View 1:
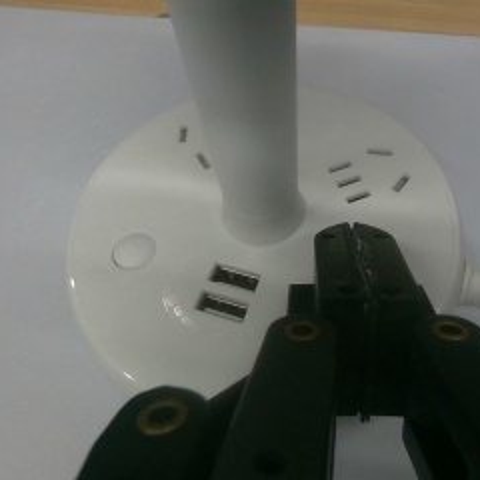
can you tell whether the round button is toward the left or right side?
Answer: Left
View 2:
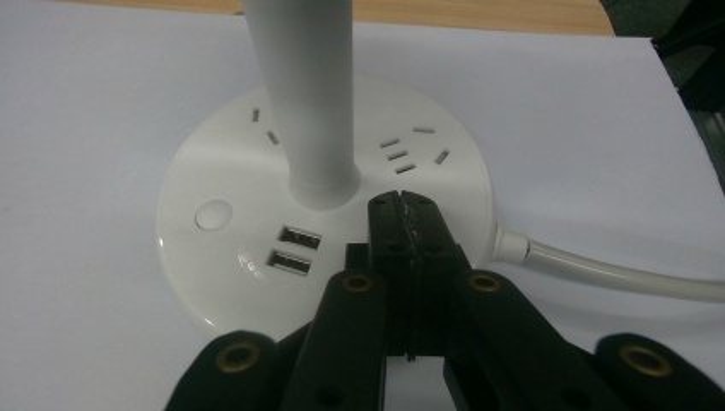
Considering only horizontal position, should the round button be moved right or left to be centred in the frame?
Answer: Right
